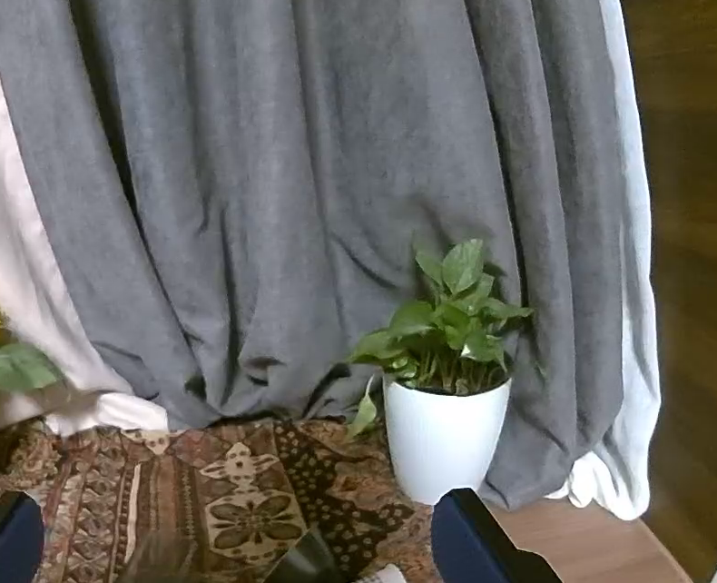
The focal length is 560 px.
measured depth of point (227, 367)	663 millimeters.
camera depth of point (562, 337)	529 millimeters.
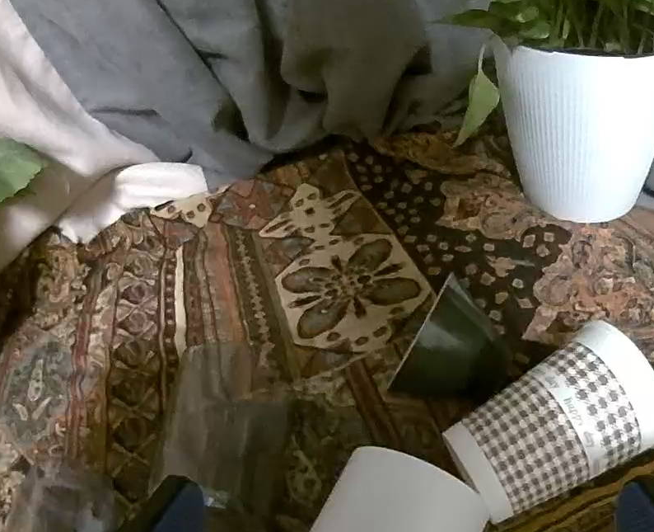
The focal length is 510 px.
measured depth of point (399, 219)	435 millimeters.
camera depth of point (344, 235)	433 millimeters.
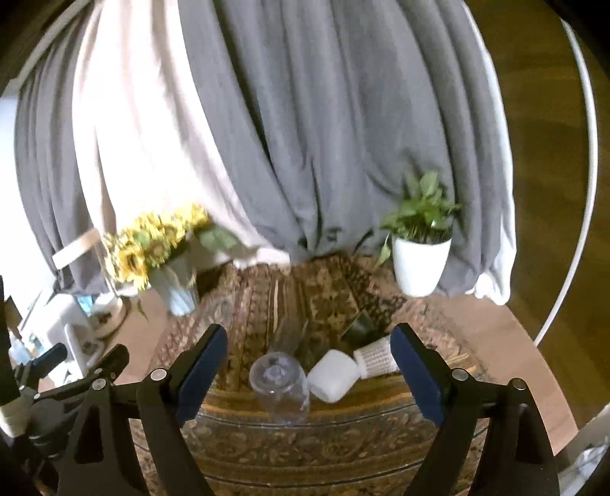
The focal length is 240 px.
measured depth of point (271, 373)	264 millimeters.
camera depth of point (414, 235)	465 millimeters.
